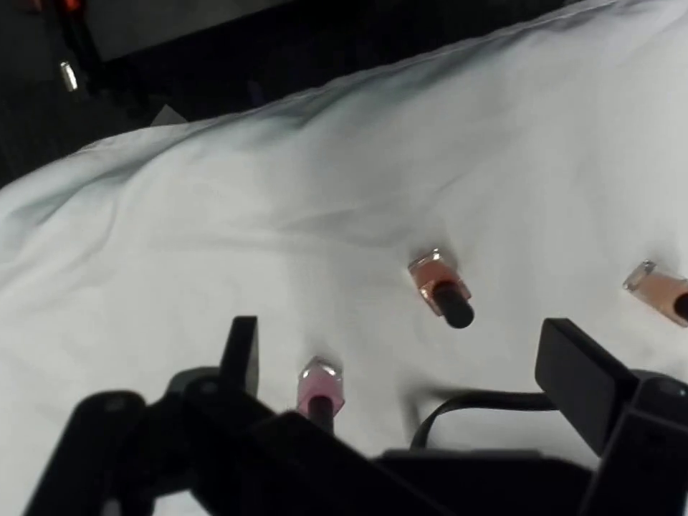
Q1. Between the surface at x=516, y=138 and the strap at x=484, y=400, how far is it?
[1] 20.1 cm [2] 33.0 cm
A1. [1]

Q2. 30 cm — is the strap at x=484, y=400 closer than that to the camera?
[1] No [2] Yes
A2. [1]

Q3. Determine whether the surface at x=547, y=74 is positioned at a distance of less than 50 cm from the camera.
[1] No [2] Yes
A3. [2]

Q4. Could you estimate how far the surface at x=54, y=362 is from the camera?
[1] 12.5 cm [2] 40.2 cm [3] 27.3 cm [4] 18.5 cm
A4. [2]

Q5. Camera-to-surface at x=516, y=138 range?
[1] 9.6 cm [2] 18.7 cm [3] 36.5 cm [4] 71.0 cm
A5. [3]

